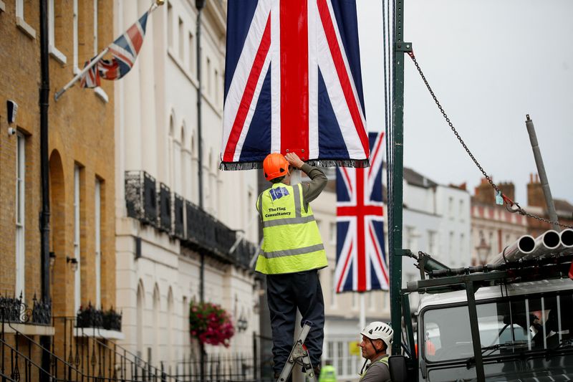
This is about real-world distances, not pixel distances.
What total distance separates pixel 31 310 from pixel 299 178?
306 inches

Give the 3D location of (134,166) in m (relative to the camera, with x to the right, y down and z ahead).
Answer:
(-3.44, -0.55, 27.20)

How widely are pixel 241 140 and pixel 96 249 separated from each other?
1292cm

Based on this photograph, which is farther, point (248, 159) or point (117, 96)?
point (117, 96)

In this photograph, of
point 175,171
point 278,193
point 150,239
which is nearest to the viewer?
point 278,193

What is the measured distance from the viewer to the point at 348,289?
899 inches

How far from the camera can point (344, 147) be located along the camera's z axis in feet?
36.9

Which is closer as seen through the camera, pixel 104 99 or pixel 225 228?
pixel 104 99

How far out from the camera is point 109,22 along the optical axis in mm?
24734

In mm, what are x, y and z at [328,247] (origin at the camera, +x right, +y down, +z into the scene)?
(2604, 3517, 74875)

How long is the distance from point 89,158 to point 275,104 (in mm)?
11737

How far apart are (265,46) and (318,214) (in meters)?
62.4

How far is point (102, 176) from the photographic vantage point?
2372 cm

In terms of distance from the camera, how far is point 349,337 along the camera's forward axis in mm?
79062

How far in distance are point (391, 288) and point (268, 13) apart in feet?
9.62

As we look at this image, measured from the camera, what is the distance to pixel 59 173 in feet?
66.4

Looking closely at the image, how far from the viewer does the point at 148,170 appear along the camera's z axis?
2897 cm

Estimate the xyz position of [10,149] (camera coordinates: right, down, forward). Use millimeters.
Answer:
(-3893, -586, 16984)

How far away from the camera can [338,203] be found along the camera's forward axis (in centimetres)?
2325

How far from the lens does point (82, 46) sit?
2234 cm

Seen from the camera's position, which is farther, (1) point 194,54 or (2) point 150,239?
(1) point 194,54

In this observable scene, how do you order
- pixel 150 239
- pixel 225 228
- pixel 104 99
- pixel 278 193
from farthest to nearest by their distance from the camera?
1. pixel 225 228
2. pixel 150 239
3. pixel 104 99
4. pixel 278 193

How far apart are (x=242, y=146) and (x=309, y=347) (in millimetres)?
2296
